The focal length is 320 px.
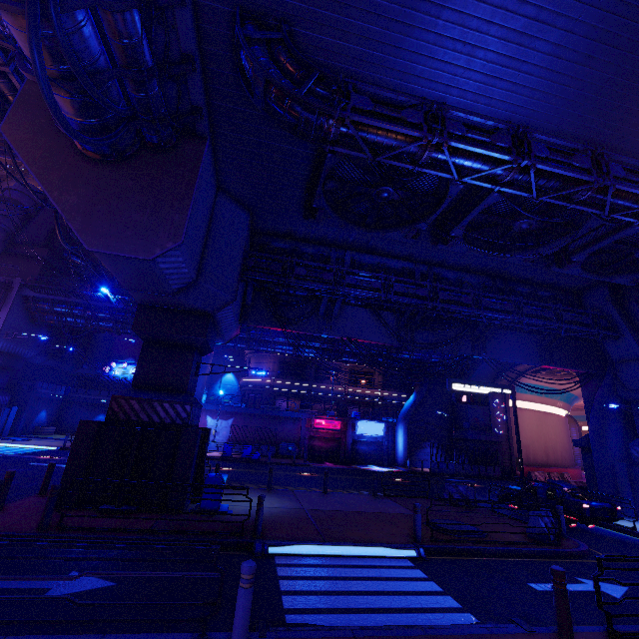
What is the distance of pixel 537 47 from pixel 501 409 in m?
36.4

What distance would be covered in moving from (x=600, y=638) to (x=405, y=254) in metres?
15.3

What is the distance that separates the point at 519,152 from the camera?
8344 mm

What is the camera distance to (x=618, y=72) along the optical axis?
8492 millimetres

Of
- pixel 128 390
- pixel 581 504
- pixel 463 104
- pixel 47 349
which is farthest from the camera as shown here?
pixel 47 349

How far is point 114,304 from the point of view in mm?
28938

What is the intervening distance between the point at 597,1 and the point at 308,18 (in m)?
6.60

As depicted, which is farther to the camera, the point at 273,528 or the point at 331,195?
the point at 331,195

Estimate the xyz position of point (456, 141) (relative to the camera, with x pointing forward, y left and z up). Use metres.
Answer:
(7.92, -3.40, 4.42)

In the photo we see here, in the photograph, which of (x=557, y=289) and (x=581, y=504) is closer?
(x=581, y=504)

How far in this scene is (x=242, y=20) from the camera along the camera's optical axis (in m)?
8.11

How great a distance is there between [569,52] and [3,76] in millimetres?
18352

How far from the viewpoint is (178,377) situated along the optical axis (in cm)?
1320

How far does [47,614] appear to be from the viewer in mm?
5301

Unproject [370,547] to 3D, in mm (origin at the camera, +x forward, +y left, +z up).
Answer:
(9281, -1494, -6627)

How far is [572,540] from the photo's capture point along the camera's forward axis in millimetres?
11805

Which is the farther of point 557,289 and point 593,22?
point 557,289

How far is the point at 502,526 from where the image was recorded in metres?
12.9

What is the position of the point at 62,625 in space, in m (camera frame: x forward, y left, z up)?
(5.07, 4.08, -4.85)

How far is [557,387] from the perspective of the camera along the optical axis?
38.8m

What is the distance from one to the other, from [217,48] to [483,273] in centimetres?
1692

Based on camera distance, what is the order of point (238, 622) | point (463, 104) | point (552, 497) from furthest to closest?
point (552, 497), point (463, 104), point (238, 622)

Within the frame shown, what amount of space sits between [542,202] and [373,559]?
44.7 feet
